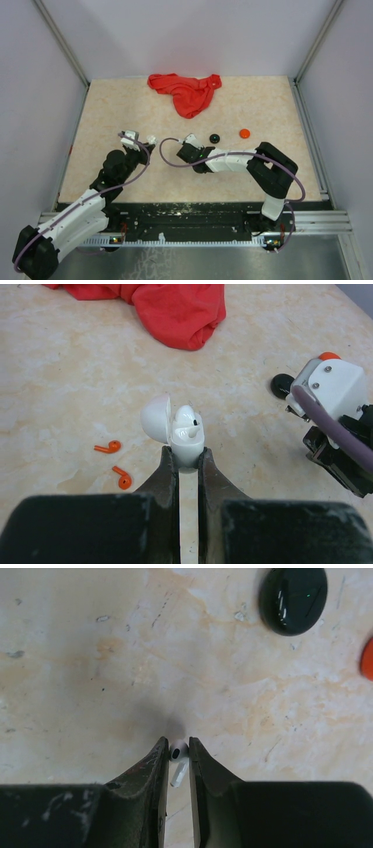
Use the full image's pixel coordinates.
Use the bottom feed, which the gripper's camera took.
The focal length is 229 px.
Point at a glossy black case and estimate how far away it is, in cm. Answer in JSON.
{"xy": [292, 598], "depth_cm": 14.0}
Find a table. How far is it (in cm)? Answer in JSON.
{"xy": [82, 667], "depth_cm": 11.7}
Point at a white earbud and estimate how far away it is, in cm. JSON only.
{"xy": [179, 752], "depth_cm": 14.7}
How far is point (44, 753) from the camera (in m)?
0.122
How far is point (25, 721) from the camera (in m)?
0.113
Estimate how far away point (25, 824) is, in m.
0.030
